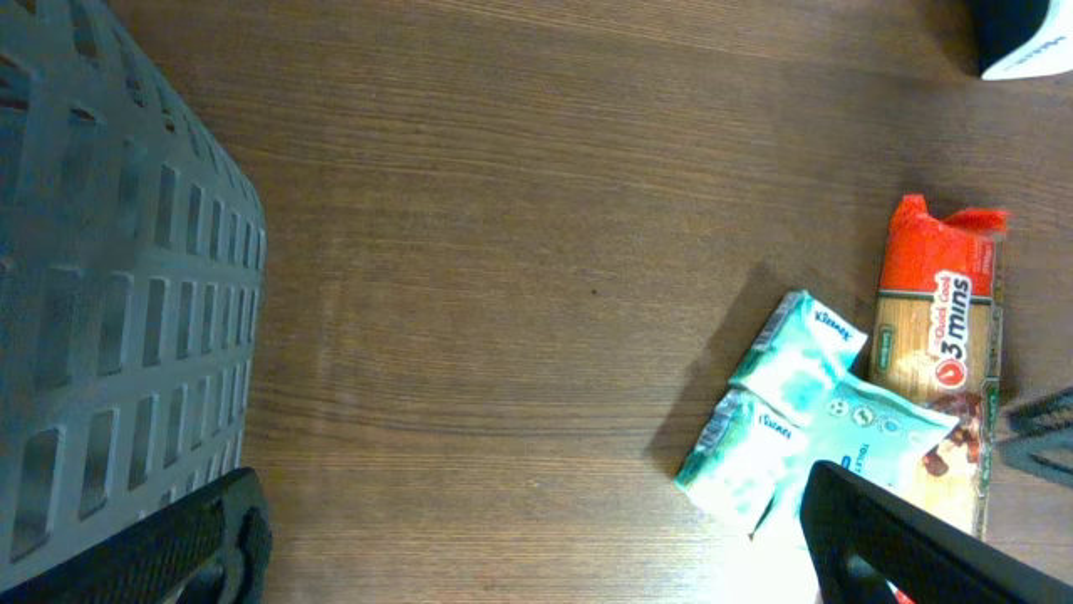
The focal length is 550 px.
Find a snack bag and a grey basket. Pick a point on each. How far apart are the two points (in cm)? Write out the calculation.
Snack bag: pixel (936, 343), depth ≈ 35.0 cm
Grey basket: pixel (131, 218), depth ≈ 14.8 cm
Gap in the image plane ≈ 37.4 cm
Depth gap = 35.0 - 14.8 = 20.2 cm
Straight-line distance = √(gap in the image plane² + depth gap²) = √(37.4² + 20.2²) = 42.5 cm
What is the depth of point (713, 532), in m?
0.366
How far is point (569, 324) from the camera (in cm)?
35.4
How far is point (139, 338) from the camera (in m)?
0.159
